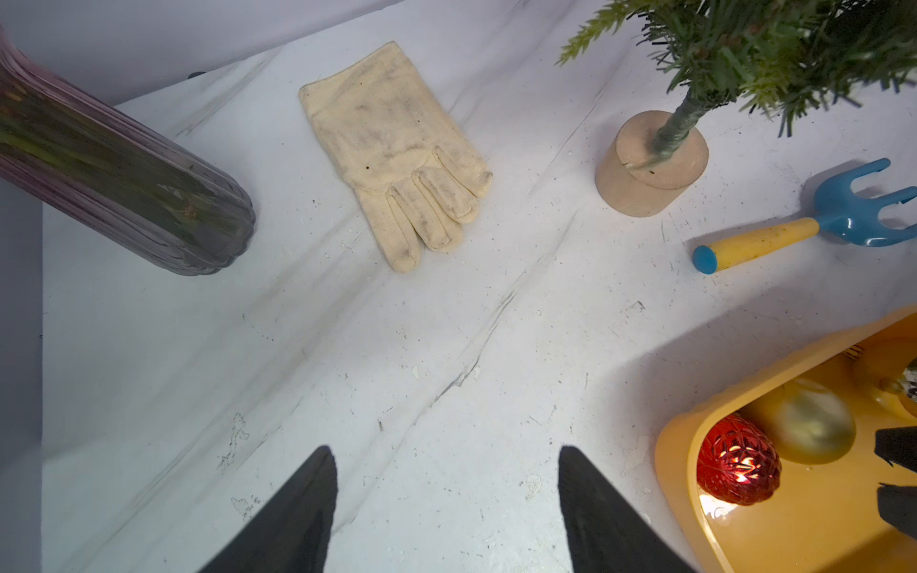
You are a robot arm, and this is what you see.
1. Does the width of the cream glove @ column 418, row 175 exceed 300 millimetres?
no
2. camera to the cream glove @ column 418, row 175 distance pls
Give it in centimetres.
34 centimetres
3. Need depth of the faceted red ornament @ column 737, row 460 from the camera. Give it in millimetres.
220 millimetres
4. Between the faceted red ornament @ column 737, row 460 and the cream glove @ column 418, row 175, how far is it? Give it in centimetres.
34 centimetres
